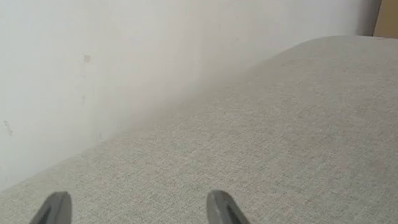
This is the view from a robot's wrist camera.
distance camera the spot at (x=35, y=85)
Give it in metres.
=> Looks like 0.400 m.
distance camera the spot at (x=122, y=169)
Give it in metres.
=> Looks like 0.288 m.
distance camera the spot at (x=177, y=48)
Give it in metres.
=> Looks like 0.564 m.
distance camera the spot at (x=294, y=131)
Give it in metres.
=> Looks like 0.315 m.
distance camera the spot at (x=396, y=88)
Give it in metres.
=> Looks like 0.388 m.
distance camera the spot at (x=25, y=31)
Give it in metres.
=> Looks like 0.376 m.
